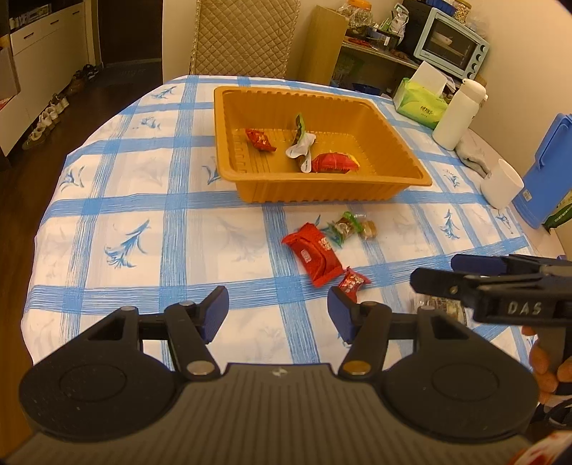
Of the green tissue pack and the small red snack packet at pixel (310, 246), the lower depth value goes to the small red snack packet.
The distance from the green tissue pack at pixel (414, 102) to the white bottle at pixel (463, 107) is 5 in.
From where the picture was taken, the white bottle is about 18 in away.
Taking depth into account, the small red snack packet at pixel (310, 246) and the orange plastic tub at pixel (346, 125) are 11 in apart.
